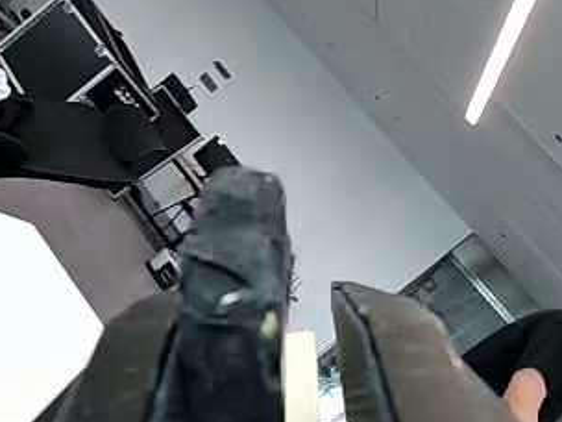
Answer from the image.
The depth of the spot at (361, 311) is 8 centimetres.
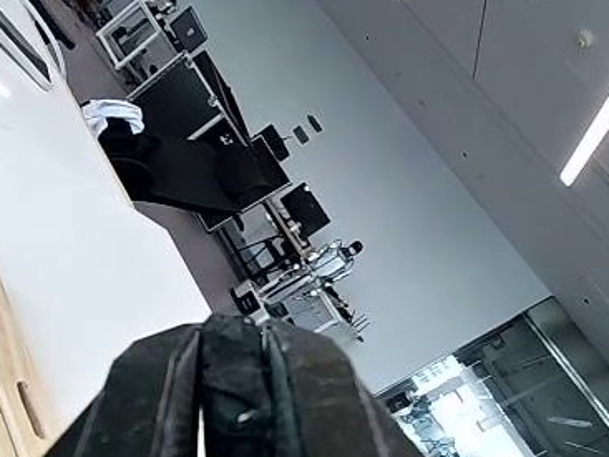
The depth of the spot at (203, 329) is 9 centimetres.
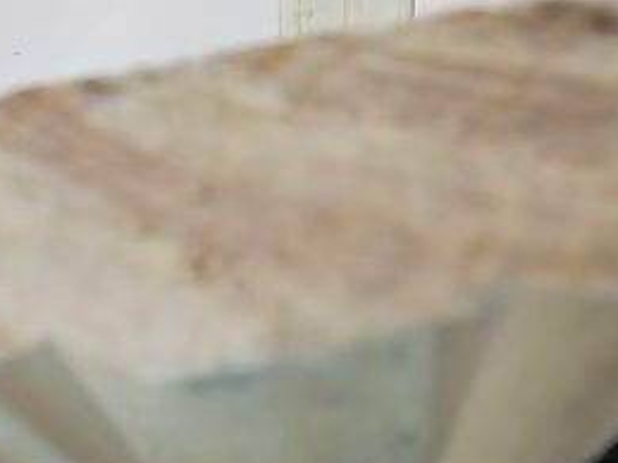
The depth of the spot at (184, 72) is 7 centimetres.
